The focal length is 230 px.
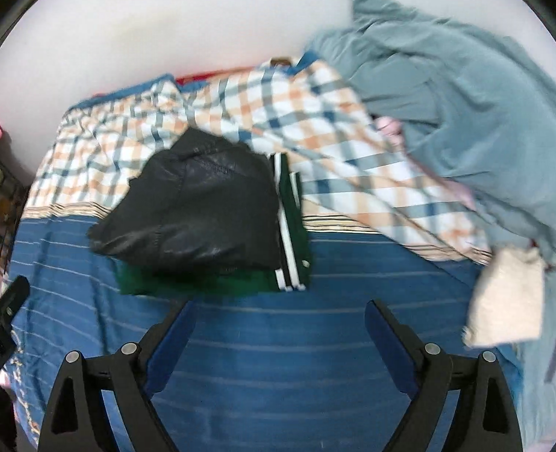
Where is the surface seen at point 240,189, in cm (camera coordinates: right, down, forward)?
(-5.1, -5.0, 30.1)

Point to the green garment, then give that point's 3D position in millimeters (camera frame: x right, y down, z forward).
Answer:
(293, 217), at (22, -13, 331)

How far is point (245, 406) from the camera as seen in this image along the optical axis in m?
0.260

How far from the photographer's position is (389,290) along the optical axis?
1.164ft

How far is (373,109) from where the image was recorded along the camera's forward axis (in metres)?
0.460

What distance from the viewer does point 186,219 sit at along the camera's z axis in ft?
0.909

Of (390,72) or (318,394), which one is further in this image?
(390,72)

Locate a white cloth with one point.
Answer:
[509, 294]

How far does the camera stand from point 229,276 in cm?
30.6

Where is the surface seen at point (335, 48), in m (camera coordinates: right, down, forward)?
(0.148, -0.474, 0.448)

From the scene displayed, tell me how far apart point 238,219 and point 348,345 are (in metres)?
0.258

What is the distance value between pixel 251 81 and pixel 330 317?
1.876 feet

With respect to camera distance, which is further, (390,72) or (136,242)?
(390,72)

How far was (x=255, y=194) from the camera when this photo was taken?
0.993ft

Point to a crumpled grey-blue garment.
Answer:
(458, 99)

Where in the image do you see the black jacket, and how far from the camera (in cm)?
[197, 210], 28.4 cm

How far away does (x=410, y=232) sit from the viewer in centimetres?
38.2

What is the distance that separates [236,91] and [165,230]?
0.435 m

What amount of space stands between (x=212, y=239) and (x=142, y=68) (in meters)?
0.782

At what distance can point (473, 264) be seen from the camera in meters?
0.378

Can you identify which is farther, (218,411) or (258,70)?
(258,70)
